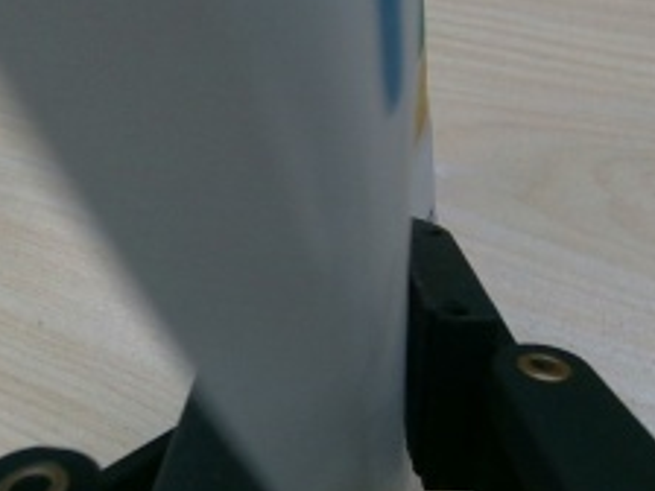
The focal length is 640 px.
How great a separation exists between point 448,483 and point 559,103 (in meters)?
0.136

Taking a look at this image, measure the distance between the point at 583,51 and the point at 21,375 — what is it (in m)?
0.183

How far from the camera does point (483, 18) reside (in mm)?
210

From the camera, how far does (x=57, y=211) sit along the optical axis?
17.4cm

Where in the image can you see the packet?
(273, 170)

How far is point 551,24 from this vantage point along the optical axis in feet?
0.677

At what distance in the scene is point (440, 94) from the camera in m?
0.190

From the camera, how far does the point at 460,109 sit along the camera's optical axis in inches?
7.30

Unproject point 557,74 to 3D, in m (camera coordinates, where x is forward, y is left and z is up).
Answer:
(0.192, -0.069, 0.052)

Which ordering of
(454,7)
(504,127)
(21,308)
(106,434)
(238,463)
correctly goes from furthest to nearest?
(454,7) → (504,127) → (21,308) → (106,434) → (238,463)

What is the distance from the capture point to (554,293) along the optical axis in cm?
15.0

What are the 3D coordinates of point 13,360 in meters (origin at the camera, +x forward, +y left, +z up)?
(0.148, 0.074, -0.027)

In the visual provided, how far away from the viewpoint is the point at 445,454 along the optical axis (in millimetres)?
80

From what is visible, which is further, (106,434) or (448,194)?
(448,194)

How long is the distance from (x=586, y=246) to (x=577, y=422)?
10.2cm

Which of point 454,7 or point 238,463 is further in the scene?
point 454,7

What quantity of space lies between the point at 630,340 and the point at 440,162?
6.5 centimetres

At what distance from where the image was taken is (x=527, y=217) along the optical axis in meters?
0.162
